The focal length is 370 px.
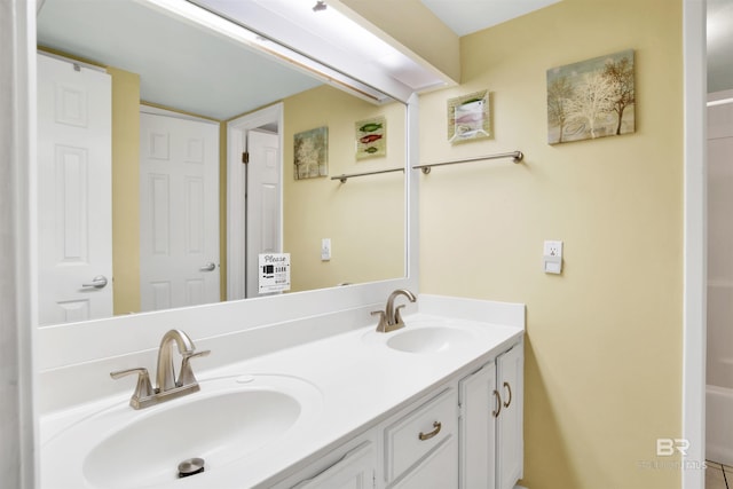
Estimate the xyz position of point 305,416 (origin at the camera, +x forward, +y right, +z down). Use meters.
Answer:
(0.86, -0.14, 0.40)

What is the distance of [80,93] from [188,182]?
0.34 meters

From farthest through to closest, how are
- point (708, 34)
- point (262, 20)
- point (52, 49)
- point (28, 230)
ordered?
point (708, 34) > point (262, 20) > point (52, 49) > point (28, 230)

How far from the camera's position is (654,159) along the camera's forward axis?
54.3 inches

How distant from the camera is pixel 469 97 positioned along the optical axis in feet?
5.97

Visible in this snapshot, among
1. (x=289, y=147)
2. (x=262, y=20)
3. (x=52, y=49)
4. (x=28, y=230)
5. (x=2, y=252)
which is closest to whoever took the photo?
(x=2, y=252)

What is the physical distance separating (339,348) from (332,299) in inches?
10.2

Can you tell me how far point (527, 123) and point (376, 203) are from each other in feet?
2.57

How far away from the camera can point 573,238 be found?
156 cm

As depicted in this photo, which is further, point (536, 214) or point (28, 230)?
point (536, 214)

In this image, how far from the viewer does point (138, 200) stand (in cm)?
106

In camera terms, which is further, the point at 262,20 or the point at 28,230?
the point at 262,20

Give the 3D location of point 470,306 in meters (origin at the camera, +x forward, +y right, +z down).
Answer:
(1.84, 0.52, 0.31)

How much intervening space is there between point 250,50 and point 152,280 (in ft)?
2.74

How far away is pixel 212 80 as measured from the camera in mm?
1210

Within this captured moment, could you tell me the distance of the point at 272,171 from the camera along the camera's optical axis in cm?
143

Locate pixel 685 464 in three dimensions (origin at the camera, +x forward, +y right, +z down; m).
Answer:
(1.32, 1.14, 0.78)

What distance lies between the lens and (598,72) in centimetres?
147

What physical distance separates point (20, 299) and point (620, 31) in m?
1.91

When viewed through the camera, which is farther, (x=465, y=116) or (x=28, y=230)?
(x=465, y=116)

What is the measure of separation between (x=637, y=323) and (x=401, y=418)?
42.1 inches

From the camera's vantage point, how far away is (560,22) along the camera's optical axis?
5.18 feet

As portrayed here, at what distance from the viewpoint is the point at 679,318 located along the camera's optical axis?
1.34m
